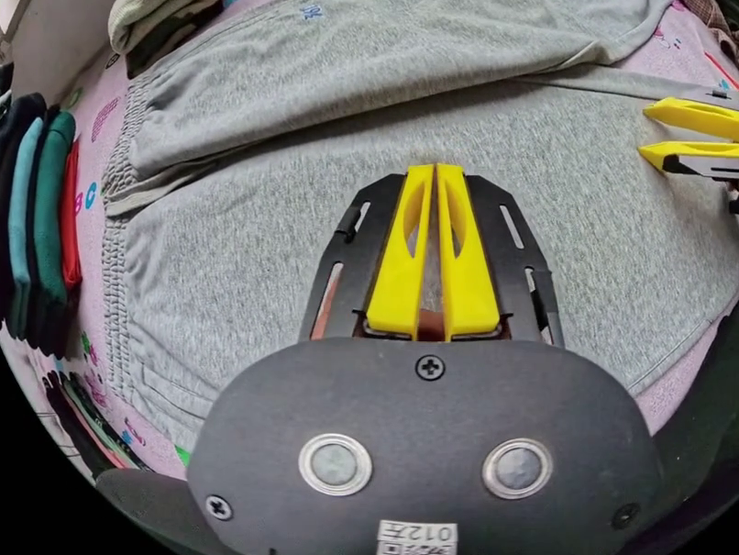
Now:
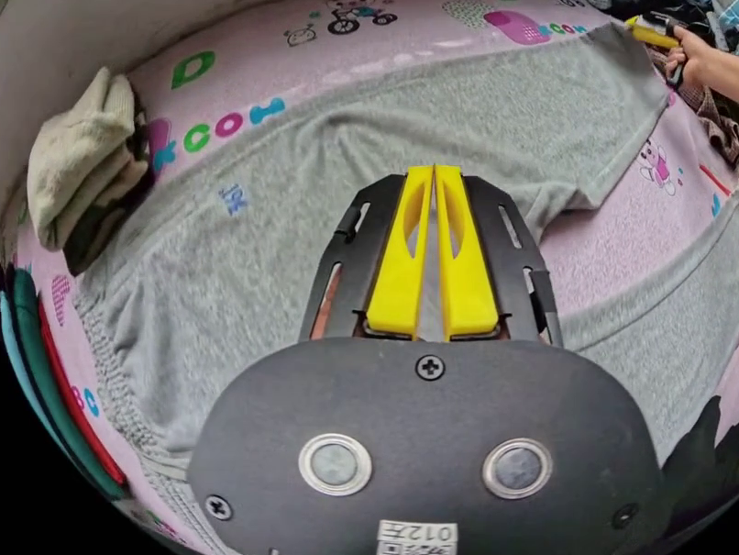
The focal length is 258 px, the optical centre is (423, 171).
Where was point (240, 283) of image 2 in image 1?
[277, 34]
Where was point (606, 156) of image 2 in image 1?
[589, 0]
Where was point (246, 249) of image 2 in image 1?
[287, 19]
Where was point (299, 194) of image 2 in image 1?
out of view
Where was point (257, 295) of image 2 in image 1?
[287, 36]
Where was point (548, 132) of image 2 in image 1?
out of view
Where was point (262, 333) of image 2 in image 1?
[283, 54]
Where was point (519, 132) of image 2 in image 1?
out of view
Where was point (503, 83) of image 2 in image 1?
out of view
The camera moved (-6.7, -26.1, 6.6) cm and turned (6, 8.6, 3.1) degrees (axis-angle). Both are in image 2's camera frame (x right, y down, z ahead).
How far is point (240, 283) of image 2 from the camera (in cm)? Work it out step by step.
Match in image 1: (277, 34)
Lens distortion: too large to triangulate
Estimated depth: about 21.1 cm
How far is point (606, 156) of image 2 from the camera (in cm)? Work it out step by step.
Match in image 1: (589, 0)
Lens distortion: too large to triangulate
Estimated depth: about 35.7 cm
